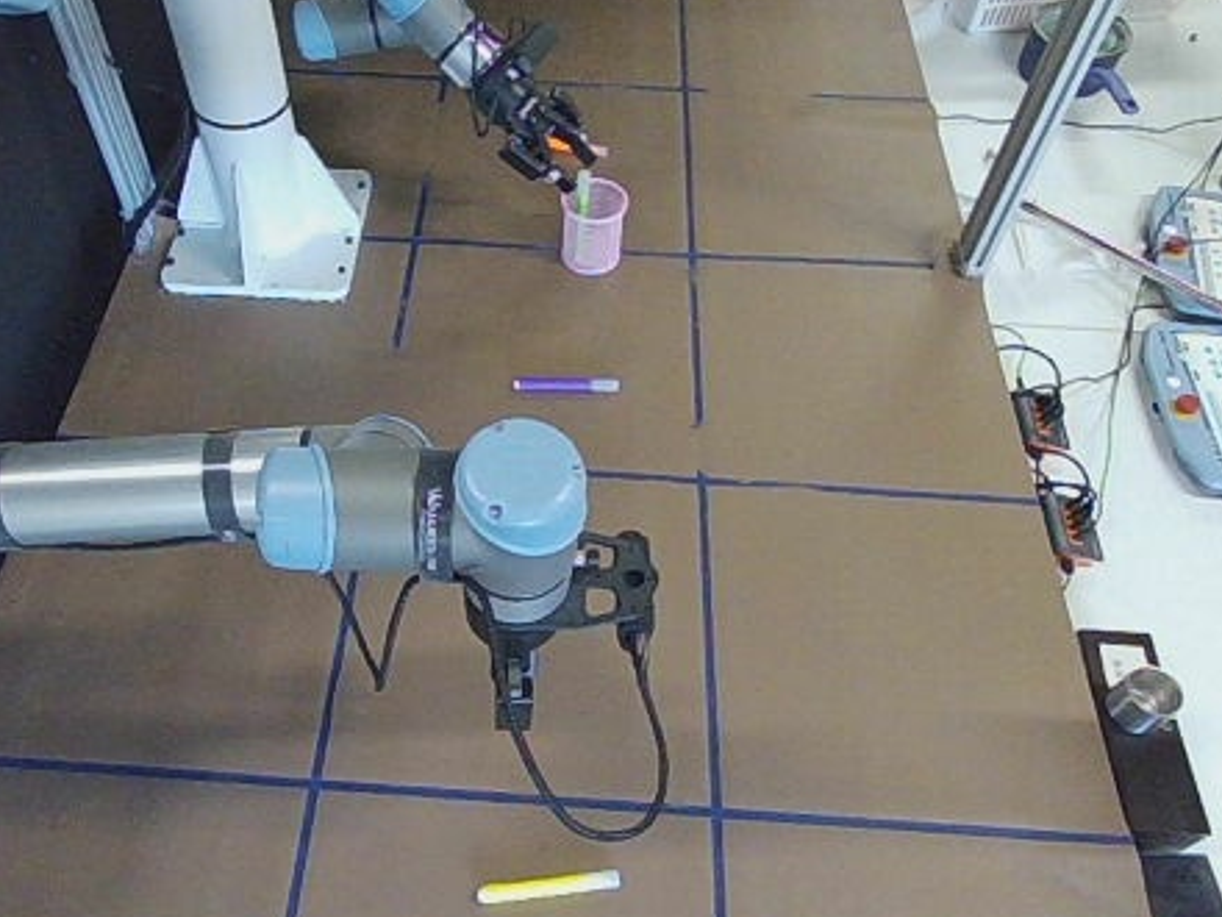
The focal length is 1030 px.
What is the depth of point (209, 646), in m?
1.112
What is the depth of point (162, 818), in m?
1.004
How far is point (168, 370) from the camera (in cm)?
134.1
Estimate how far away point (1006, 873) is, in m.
0.974
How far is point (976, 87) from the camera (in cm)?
187.5
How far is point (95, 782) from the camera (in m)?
1.024
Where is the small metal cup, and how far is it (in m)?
(1145, 698), 1.091 m
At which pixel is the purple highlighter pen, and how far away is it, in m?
(520, 384), 1.321 m
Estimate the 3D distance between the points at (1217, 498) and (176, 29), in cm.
143.3
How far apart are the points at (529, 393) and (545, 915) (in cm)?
63.3
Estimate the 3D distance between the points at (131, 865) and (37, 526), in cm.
41.7
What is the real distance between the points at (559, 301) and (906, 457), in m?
0.496
